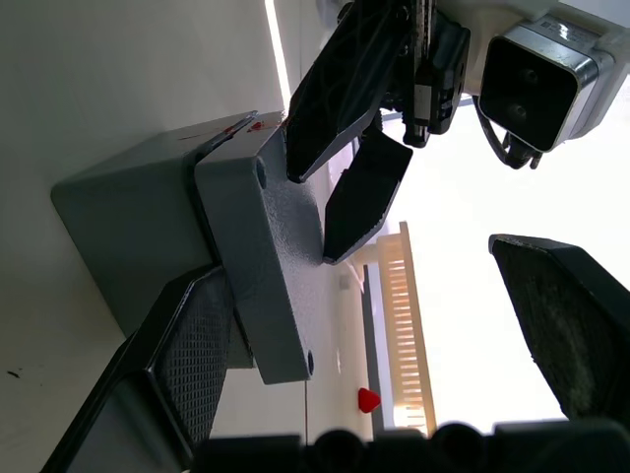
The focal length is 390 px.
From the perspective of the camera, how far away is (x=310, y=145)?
0.110m

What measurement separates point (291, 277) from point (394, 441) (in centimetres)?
5.4

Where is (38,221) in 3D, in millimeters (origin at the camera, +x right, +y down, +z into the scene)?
(-71, -4, 96)

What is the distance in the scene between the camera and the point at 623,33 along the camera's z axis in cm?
12.8

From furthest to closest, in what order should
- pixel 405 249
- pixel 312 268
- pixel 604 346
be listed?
1. pixel 405 249
2. pixel 312 268
3. pixel 604 346

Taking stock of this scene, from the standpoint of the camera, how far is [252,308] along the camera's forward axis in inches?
4.04

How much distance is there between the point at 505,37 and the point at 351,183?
0.080 meters

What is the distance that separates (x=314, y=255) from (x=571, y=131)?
10.3cm

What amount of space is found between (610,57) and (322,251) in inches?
4.76

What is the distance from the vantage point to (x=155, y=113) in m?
0.153

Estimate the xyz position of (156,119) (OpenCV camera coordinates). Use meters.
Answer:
(-0.065, -0.047, 0.153)

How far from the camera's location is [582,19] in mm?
132

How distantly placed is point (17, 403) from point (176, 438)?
5.0cm

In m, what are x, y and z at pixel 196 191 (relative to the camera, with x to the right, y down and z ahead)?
(-0.030, -0.011, 0.093)

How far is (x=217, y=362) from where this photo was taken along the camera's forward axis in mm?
85

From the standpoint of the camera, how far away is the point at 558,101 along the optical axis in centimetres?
12.5

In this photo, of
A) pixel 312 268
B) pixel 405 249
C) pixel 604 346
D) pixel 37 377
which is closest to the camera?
pixel 604 346

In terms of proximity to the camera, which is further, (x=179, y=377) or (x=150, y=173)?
(x=150, y=173)

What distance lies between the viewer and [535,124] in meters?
0.136

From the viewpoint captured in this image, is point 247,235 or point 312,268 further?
point 312,268

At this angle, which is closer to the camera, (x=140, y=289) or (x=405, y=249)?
(x=140, y=289)

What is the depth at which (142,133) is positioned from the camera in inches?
5.64
